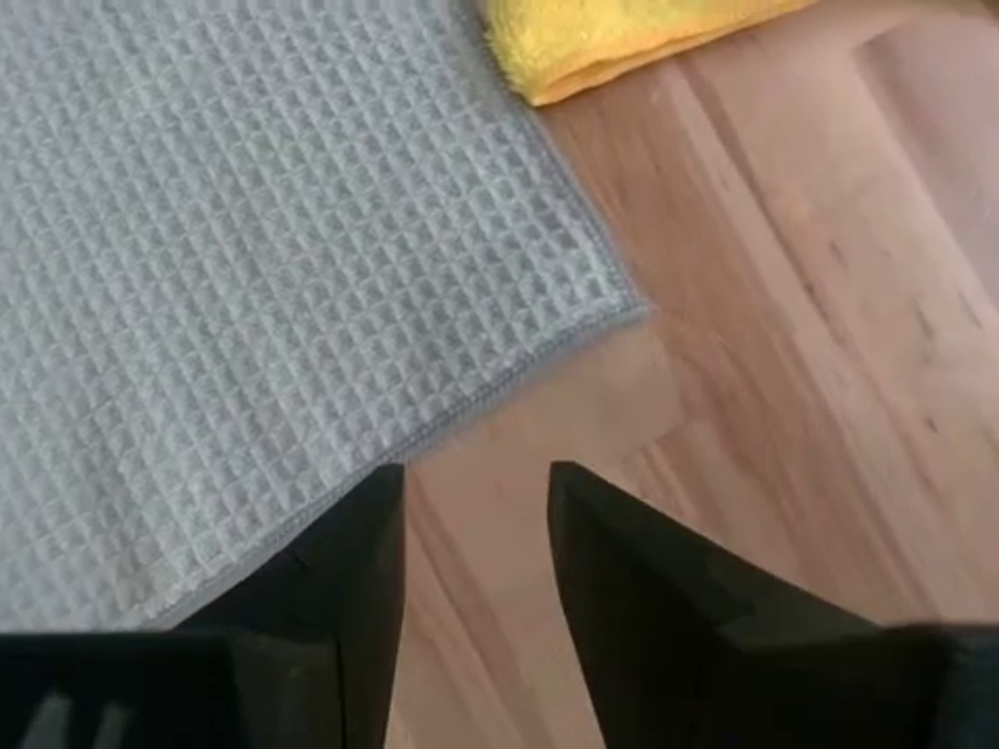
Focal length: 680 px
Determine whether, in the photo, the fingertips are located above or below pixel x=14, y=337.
below
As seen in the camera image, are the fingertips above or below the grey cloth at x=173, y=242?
below
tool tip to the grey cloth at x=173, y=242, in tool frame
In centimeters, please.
8.1 cm to the left, 2.4 cm up and 9.9 cm forward
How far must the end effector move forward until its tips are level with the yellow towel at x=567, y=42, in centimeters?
10.4 cm
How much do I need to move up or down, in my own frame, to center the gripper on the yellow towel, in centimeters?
7.6 cm up
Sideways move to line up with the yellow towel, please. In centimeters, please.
2.9 cm to the right
